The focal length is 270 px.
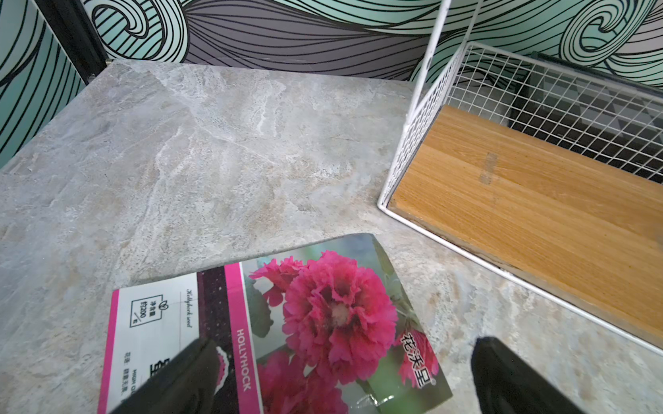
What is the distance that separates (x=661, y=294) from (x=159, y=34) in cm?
58.7

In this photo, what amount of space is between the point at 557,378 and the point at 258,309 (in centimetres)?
19.1

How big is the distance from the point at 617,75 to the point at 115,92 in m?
0.736

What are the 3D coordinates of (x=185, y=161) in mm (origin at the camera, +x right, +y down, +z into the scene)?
(-135, -40, 255)

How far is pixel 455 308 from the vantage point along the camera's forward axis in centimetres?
18.5

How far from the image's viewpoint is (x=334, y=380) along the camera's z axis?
0.152 meters

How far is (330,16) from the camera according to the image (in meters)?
0.358

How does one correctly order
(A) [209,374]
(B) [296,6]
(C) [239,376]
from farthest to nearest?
(B) [296,6] > (C) [239,376] > (A) [209,374]

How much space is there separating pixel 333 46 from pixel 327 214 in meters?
0.273

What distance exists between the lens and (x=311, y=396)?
0.483ft

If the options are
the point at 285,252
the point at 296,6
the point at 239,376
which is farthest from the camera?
the point at 296,6

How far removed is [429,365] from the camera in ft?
0.529

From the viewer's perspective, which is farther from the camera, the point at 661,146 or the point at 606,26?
the point at 606,26

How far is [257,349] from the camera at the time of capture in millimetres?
159

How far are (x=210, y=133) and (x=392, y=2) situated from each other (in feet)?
0.940

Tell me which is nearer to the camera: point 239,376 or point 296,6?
point 239,376

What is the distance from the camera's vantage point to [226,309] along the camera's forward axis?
17.2 cm

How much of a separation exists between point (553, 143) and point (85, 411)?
0.469m

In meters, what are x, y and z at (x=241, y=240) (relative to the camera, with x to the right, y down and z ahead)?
(-0.068, 0.024, 0.209)

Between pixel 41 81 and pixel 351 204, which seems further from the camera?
pixel 41 81

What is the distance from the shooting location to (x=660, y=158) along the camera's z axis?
10.52 inches

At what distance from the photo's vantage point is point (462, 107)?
0.355 m

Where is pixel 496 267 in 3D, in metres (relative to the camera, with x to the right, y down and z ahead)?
(0.130, 0.044, 0.204)
